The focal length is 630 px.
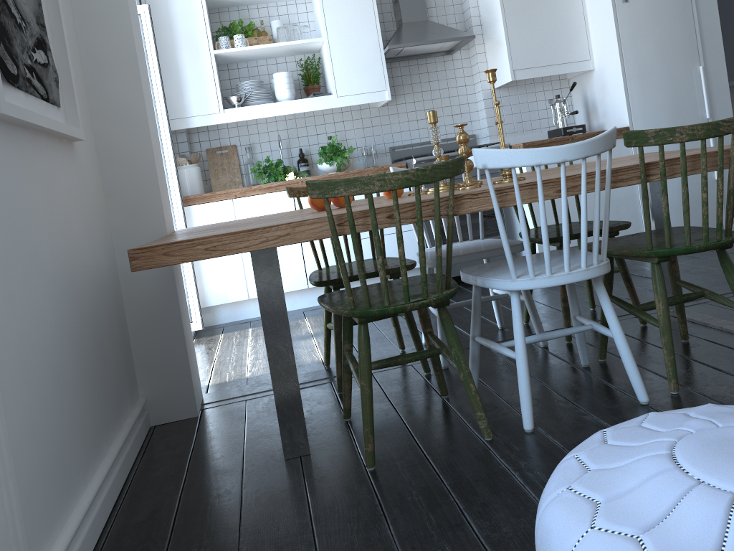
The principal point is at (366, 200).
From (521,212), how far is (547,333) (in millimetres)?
502

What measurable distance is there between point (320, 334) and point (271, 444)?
4.67 feet

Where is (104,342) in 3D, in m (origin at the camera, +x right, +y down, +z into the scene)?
(-0.85, 0.46, 2.04)

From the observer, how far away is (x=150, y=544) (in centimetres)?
155

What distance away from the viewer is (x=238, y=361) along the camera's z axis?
3181 millimetres

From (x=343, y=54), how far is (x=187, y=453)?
9.86 ft

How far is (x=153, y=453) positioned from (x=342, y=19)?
3157mm

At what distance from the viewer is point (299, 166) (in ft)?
15.3

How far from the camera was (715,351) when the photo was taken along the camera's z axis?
226 centimetres

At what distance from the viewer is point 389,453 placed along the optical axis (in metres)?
1.85

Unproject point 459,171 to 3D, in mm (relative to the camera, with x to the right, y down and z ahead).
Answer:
(265, -81, 1803)

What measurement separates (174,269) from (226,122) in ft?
6.58

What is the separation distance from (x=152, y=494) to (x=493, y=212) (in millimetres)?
3004

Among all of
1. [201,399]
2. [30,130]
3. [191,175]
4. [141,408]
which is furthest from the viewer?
[191,175]

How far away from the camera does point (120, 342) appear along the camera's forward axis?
2255 mm

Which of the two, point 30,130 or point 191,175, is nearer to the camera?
point 30,130

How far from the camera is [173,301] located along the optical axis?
2.42 metres

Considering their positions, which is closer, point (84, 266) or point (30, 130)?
point (30, 130)

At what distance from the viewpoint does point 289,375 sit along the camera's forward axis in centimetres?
192

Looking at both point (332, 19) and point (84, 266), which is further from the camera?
point (332, 19)

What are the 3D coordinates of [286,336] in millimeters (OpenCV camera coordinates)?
(-245, 412, 1917)

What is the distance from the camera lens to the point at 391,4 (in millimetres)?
4859

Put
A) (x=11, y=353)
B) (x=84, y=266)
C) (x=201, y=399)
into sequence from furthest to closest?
(x=201, y=399)
(x=84, y=266)
(x=11, y=353)
